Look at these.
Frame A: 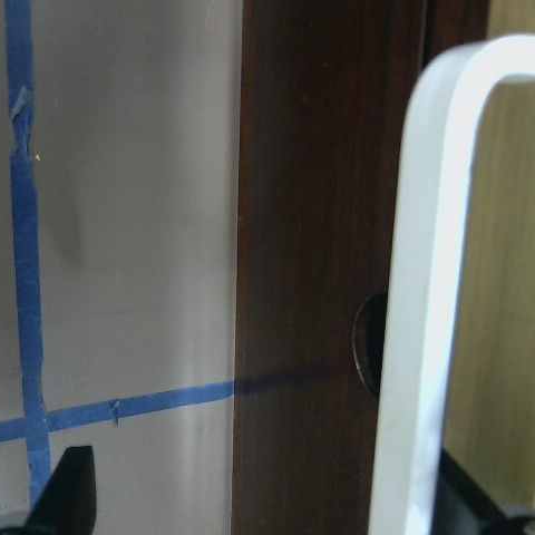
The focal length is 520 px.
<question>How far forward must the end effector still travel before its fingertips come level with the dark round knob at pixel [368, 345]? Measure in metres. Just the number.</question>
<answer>0.018</answer>
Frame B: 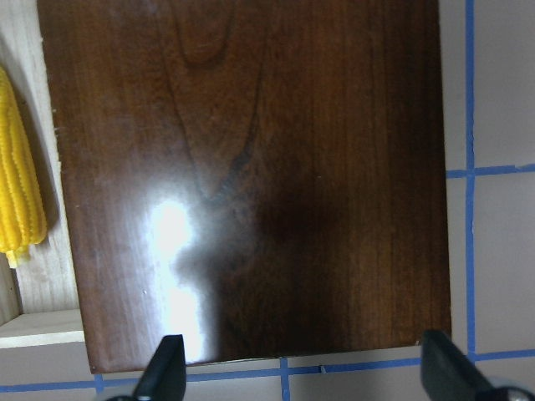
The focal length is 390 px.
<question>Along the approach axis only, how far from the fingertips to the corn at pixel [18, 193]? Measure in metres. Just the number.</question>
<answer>0.164</answer>
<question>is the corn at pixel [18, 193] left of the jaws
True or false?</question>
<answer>true</answer>
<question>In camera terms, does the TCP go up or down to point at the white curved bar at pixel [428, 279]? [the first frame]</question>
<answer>up</answer>
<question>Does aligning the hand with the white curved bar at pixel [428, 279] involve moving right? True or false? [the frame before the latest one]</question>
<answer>true</answer>
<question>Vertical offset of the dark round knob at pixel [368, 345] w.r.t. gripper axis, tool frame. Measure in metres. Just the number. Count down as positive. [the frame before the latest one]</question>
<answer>-0.030</answer>
